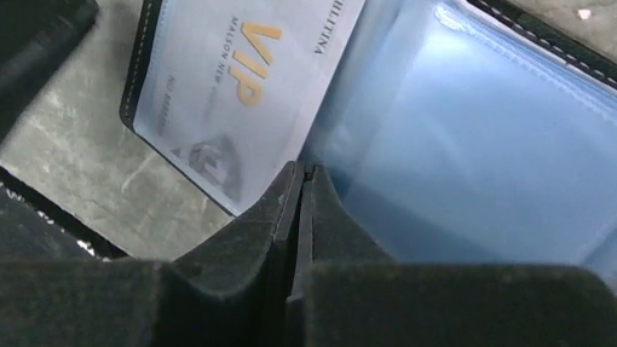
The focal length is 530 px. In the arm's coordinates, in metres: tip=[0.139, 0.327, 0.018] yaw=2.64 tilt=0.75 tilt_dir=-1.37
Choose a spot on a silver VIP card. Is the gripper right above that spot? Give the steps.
Silver VIP card: pixel (264, 1)
Where the gripper would land: (305, 173)
Offset right in the picture ≈ -0.013 m
Offset up in the picture ≈ 0.047 m
Picture right, in the arm's axes = (cos(yaw), sin(yaw)) = (cos(2.64), sin(2.64)) = (-0.877, 0.481)
Picture up, in the arm's axes = (-sin(yaw), cos(yaw)) = (-0.481, -0.877)
Move = offset right * picture right + offset up * picture up = -0.013 * (-0.877, 0.481) + 0.047 * (-0.481, -0.877) = (-0.011, -0.047) m
Goal = tip + move = (0.139, 0.327) + (-0.011, -0.047) = (0.128, 0.280) m
Length of the move = sqrt((-0.011)^2 + (-0.047)^2) = 0.048 m
Lined up (within 0.02 m)? 0.048 >= 0.02, so no
